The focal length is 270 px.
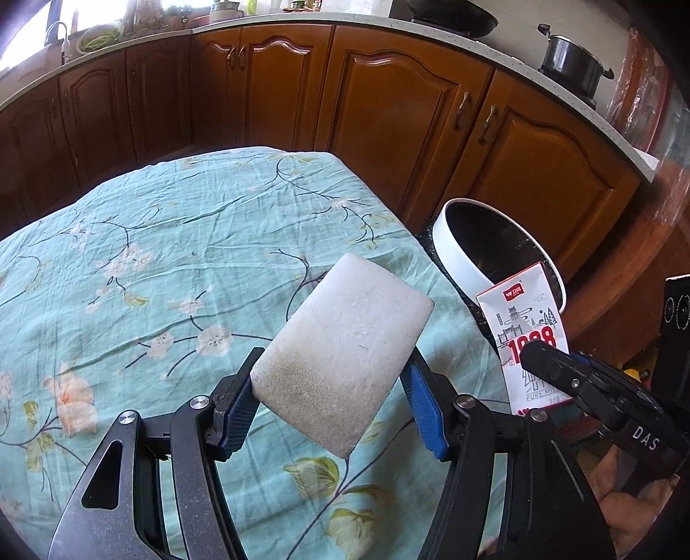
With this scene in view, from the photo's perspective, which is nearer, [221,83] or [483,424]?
[483,424]

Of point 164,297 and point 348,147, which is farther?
point 348,147

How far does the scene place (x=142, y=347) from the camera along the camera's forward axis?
15.7 cm

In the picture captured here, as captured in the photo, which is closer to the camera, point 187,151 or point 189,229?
point 189,229

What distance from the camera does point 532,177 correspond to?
1.550 feet

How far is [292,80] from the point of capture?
69.6 cm

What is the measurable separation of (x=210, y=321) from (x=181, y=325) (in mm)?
24

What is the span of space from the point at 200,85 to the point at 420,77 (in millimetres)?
1088

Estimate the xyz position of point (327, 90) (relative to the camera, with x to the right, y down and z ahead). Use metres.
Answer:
(-0.012, -0.588, 0.657)

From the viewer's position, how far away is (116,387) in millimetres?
131

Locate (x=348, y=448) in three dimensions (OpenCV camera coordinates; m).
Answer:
(0.006, 0.058, 0.081)

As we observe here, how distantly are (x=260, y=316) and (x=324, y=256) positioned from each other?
3.30 inches

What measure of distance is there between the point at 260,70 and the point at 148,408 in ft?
3.49

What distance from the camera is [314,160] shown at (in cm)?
35.6

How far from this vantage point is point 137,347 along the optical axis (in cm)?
15.5

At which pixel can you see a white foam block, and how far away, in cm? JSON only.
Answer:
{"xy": [345, 353], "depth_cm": 9.7}

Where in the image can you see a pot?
(569, 65)

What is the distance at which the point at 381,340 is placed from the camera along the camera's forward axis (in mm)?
101

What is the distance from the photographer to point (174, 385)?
147 millimetres

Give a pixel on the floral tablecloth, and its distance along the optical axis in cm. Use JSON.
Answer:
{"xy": [172, 241], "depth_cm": 22.6}
